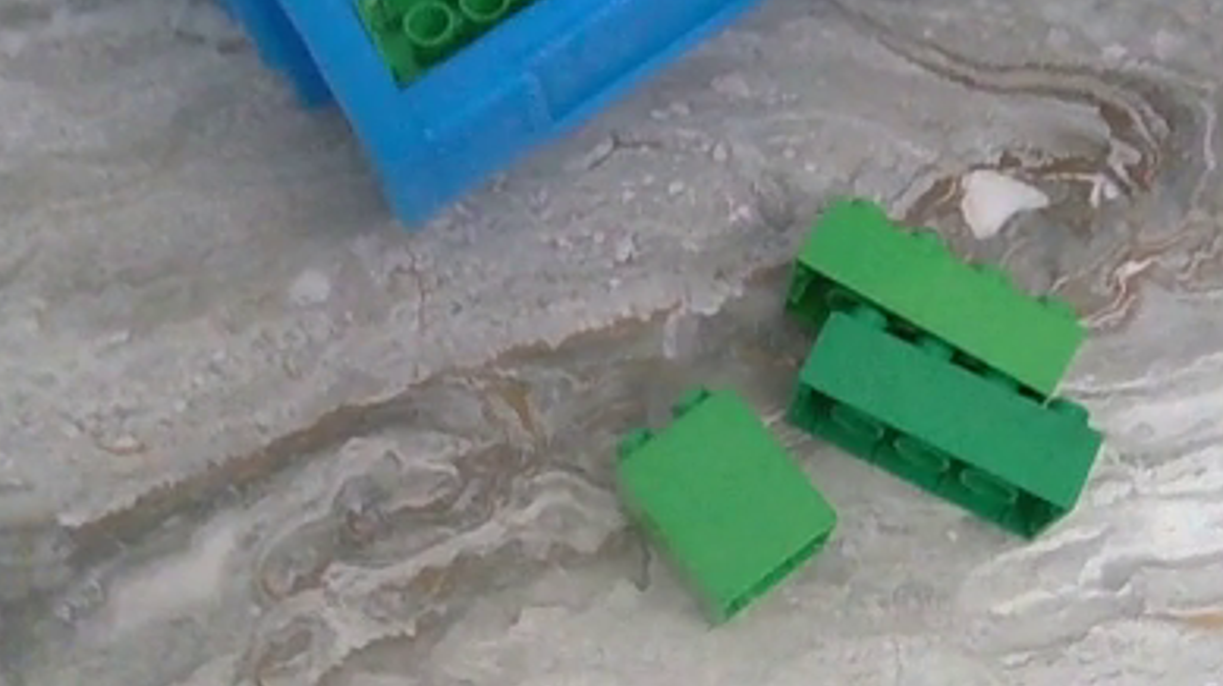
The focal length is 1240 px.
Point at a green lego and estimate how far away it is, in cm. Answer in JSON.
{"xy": [718, 495], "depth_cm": 26.5}
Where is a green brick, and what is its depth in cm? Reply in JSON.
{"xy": [969, 438], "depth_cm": 26.5}
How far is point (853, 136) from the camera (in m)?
0.329
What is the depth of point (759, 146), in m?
0.330
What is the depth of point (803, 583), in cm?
28.8
